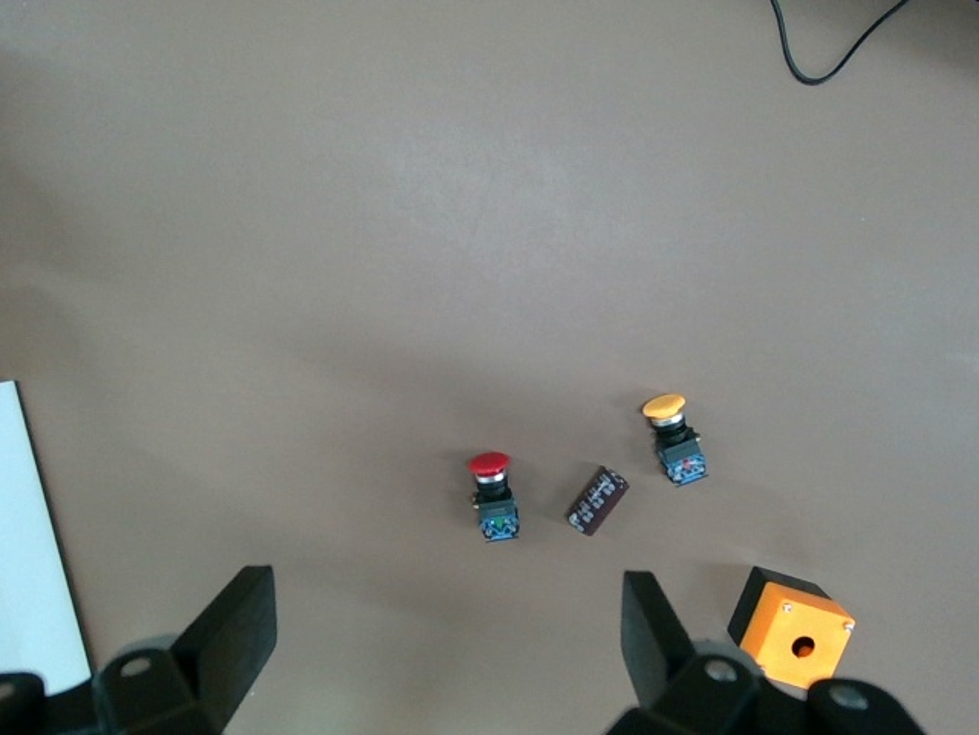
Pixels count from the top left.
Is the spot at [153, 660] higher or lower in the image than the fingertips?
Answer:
Lower
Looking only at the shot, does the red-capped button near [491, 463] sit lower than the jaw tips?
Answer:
No
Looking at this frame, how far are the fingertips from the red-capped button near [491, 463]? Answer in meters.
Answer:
About 0.385 m
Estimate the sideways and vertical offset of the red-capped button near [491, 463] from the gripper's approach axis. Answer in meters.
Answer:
Right: 0.013 m / down: 0.071 m
